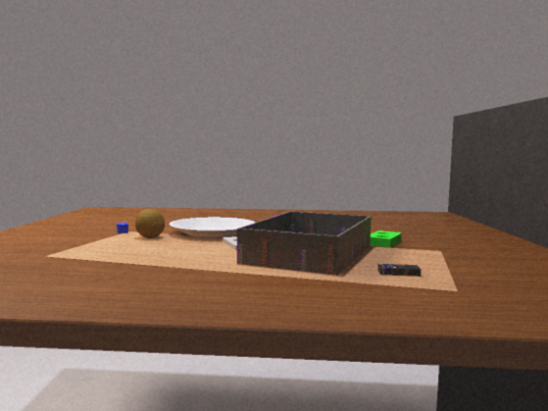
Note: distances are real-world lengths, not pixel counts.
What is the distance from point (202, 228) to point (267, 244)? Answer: approx. 13.7 inches
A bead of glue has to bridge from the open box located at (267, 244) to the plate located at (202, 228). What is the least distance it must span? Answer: approx. 2.9 inches
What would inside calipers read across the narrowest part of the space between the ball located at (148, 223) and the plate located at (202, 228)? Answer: approx. 0.5 inches
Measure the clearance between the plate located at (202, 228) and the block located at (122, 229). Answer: approx. 3.4 inches
